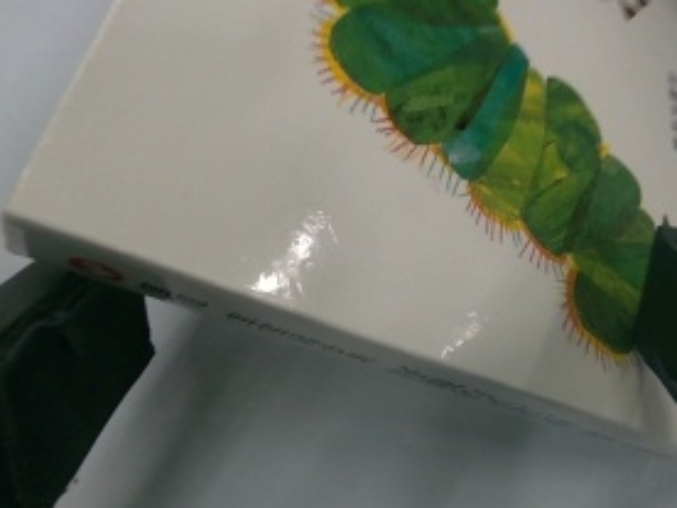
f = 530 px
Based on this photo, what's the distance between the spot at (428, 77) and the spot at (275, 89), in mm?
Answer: 29 mm.
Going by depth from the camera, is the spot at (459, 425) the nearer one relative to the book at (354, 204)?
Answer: No.
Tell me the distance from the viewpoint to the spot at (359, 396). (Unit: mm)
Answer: 115 mm.
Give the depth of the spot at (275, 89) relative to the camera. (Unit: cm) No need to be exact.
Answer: 8 cm.
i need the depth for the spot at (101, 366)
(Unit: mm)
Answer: 76 mm.
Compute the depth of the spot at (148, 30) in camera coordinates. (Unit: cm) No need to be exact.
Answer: 7 cm.
